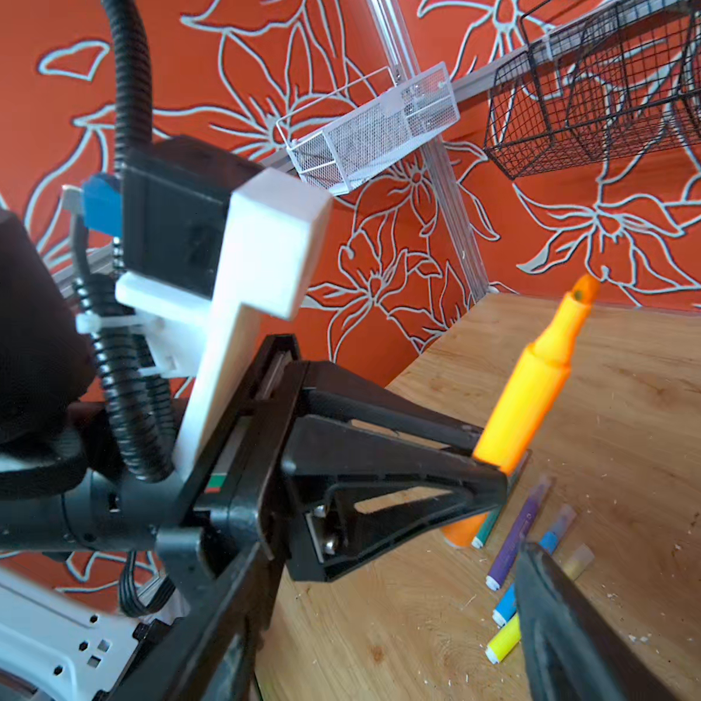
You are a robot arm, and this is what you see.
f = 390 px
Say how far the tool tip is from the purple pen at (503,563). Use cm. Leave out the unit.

37.5

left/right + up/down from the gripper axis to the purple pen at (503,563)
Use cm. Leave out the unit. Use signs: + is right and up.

(12.0, -29.1)

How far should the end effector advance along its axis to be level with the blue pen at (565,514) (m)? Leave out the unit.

0.235

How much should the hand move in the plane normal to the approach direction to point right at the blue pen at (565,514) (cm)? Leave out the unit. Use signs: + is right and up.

(19.2, -26.2)

